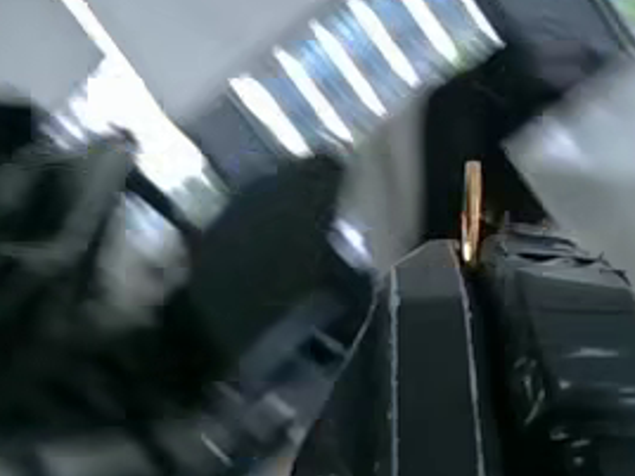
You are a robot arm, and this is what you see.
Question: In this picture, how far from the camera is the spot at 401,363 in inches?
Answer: about 2.6 inches

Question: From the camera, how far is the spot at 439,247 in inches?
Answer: about 3.5 inches

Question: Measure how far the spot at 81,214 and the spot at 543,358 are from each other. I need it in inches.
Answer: about 6.0 inches

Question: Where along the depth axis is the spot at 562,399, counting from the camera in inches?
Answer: about 2.5 inches

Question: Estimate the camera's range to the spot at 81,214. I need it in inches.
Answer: about 8.0 inches

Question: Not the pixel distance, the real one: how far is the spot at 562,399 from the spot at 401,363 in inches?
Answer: about 0.5 inches

